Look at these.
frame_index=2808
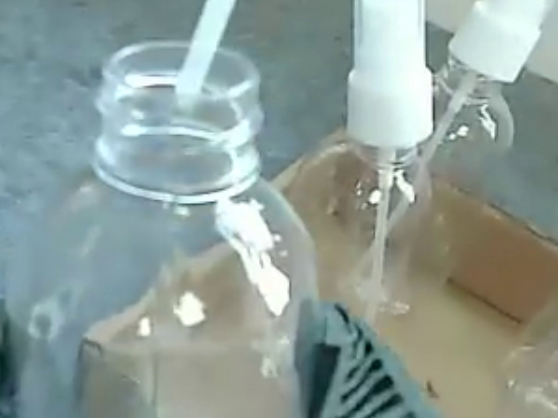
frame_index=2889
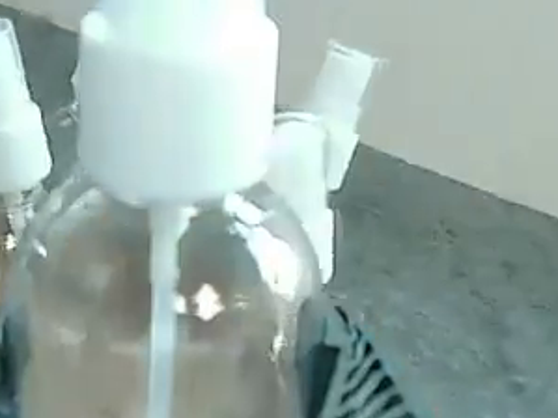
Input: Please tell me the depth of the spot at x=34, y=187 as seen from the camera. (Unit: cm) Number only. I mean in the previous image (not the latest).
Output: 34.3
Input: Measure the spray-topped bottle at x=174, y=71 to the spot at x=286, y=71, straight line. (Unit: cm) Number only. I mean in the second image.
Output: 41.9
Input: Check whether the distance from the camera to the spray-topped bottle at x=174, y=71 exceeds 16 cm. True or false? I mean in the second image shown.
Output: False.
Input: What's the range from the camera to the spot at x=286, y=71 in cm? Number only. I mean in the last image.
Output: 49.2
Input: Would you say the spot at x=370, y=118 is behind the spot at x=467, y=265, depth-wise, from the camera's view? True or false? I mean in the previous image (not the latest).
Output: False.
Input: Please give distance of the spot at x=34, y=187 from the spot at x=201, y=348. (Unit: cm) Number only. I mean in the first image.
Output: 24.4
